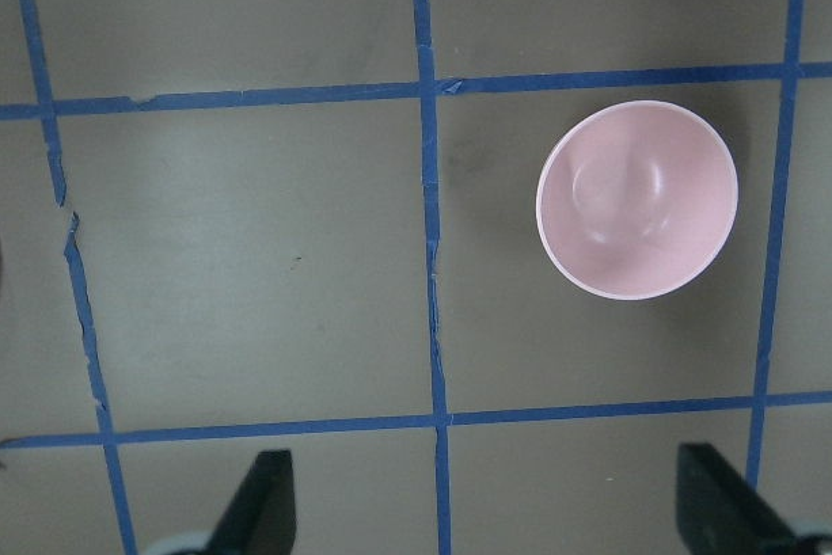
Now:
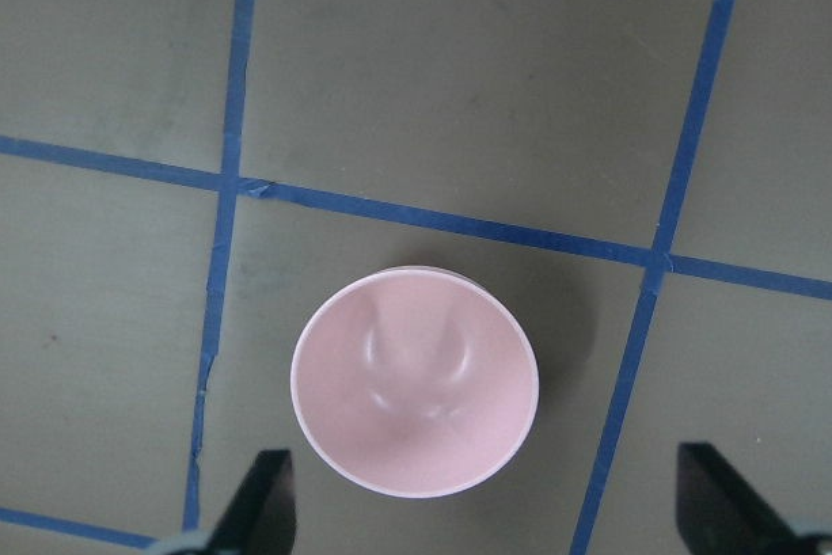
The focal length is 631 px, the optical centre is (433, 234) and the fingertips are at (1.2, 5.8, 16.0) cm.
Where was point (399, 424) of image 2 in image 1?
[609, 254]
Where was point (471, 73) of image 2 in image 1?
out of view
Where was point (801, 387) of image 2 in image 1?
out of view
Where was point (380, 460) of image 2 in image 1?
[609, 279]
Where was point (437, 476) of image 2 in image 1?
[659, 280]
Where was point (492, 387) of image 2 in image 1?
[684, 201]
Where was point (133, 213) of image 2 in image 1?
[350, 133]
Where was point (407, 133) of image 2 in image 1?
[569, 10]
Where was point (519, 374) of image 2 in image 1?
[715, 173]
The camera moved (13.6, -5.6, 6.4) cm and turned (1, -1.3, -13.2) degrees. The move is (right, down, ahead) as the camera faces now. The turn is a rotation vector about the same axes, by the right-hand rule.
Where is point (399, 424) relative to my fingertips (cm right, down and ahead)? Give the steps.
In image 1: (609, 254)
Lens distortion: small
With the camera's turn undone = (609, 254) rotated by (-1, 1.3, 13.2) degrees = (614, 307)
Parallax in x = 614 − 399 = 215 px
Pixels from centre = 614 − 433 = 181 px
Depth = (focal length × move right − pixels from centre × move ahead) ÷ parallax = (631 × 13.6 − 181 × 6.4) ÷ 215 = (8581.6 − 1158.4) ÷ 215 = 7423.2 ÷ 215 = 34.5 cm
Right of the camera = (x − centre x) × depth ÷ focal length = (399 − 433) × 34.5 ÷ 631 = -1.9 cm
Down from the camera = (y − centre y) × depth ÷ focal length = (424 − 234) × 34.5 ÷ 631 = 10.4 cm
From the fingertips = (right, down, depth) − fingertips = (-1.9, 10.4, 34.5) − (1.2, 5.8, 16.0) = (-3.1, 4.6, 18.5) cm
Is that point where the fingertips would close? no
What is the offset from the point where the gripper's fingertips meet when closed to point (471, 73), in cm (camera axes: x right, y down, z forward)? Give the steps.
In image 1: out of view, so can't triangulate
Estimated depth ≈ 32.0 cm
Right of the camera = (x − centre x) × depth ÷ focal length = (471 − 433) × 32.0 ÷ 631 = 1.9 cm
Down from the camera = (y − centre y) × depth ÷ focal length = (73 − 234) × 32.0 ÷ 631 = -8.2 cm
From the fingertips = (right, down, depth) − fingertips = (1.9, -8.2, 32.0) − (1.2, 5.8, 16.0) = (0.7, -14.0, 16.0) cm
Is that point where the fingertips would close? no
